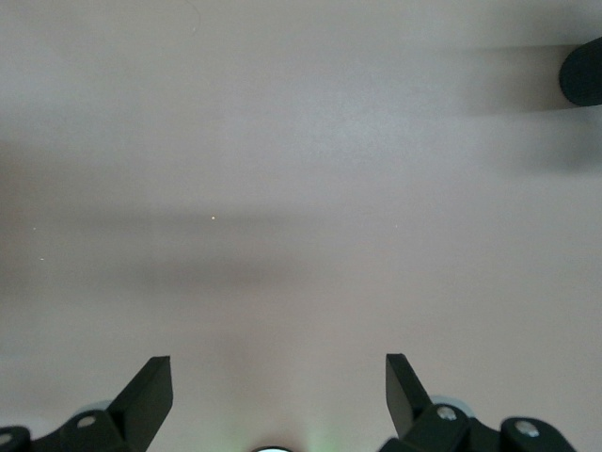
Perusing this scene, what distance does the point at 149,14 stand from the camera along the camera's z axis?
0.563 metres

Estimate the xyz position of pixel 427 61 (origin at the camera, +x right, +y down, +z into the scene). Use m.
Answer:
(0.197, -0.262, 0.573)

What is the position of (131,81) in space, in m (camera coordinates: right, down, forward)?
(-0.277, -0.235, 0.582)

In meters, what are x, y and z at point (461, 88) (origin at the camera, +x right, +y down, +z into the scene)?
(0.253, -0.222, 0.579)

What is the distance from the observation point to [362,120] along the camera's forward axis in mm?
590

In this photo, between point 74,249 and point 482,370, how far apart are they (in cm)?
76.8

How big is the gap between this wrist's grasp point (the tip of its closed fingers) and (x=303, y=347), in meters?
0.525

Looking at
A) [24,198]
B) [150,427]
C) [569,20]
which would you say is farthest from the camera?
[24,198]

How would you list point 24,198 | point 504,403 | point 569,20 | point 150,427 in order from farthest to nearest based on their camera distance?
point 504,403 → point 24,198 → point 569,20 → point 150,427

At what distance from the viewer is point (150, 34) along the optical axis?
568mm

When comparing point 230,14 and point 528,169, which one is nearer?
point 230,14

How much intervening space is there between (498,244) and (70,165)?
74.2cm

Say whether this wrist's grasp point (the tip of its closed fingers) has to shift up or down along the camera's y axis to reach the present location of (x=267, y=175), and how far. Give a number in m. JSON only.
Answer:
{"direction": "up", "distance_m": 0.146}

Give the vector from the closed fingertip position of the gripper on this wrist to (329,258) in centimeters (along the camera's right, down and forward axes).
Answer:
(5.7, -0.6, 46.9)

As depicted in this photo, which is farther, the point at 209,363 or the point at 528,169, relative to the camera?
the point at 209,363

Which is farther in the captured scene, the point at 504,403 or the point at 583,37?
the point at 504,403

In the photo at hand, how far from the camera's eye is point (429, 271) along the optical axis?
2.086 feet

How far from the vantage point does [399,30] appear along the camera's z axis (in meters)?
0.564

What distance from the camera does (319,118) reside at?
23.25 inches

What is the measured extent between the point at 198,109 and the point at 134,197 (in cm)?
18.3

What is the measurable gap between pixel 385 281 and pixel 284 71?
0.389 meters

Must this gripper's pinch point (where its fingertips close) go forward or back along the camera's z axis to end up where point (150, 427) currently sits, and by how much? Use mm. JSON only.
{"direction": "back", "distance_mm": 39}

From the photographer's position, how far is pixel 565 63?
56.1 centimetres

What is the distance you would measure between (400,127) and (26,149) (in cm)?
62.1

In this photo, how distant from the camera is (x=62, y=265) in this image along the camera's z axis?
639mm

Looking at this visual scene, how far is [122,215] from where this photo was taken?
0.622 meters

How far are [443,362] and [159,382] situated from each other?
0.643 metres
